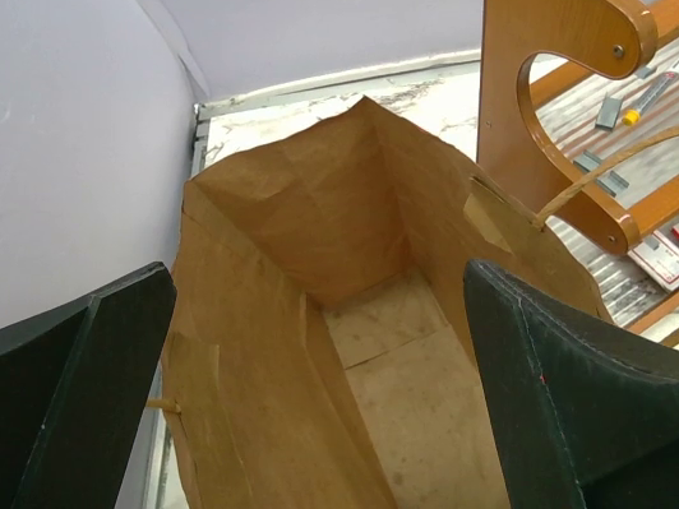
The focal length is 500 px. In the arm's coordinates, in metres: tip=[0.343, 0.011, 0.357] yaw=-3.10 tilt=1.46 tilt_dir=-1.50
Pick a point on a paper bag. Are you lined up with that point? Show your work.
Paper bag: at (304, 221)
Going straight down, the gripper lands at: (408, 441)
Error right in the picture: about -0.051 m
Error up in the picture: about 0.122 m
Picture right, in the arm's axes = (cos(yaw), sin(yaw)) = (cos(-3.10), sin(-3.10)) = (-0.999, -0.042)
Picture up, in the arm's axes = (-sin(yaw), cos(yaw)) = (0.042, -0.999)
Move = error right * picture right + error up * picture up = -0.051 * (-0.999, -0.042) + 0.122 * (0.042, -0.999) = (0.056, -0.120) m
Target = tip + move = (0.343, 0.011) + (0.056, -0.120) = (0.399, -0.109) m
Length of the move = sqrt(0.056^2 + (-0.120)^2) = 0.132 m
Lined up (within 0.02 m)? 0.132 >= 0.02, so no
